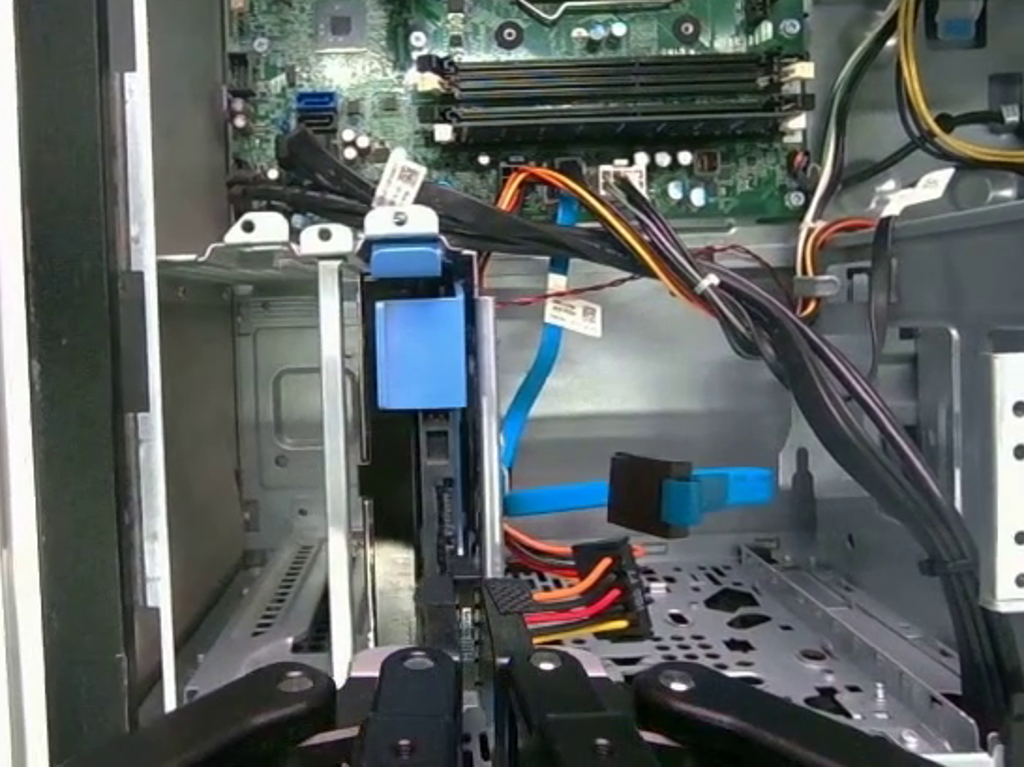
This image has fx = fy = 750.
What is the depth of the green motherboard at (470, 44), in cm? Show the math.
True size ≈ 24.6 cm
Endpoints: (227, 44), (805, 44)
Size in pixels = 805 - 227 = 578 px
Distance from the camera = focal length × true size / size in pixels = 750 × 24.6 / 578 = 31.9 cm
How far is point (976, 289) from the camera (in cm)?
22.1
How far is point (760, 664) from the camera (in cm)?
23.5
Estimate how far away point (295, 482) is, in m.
0.33
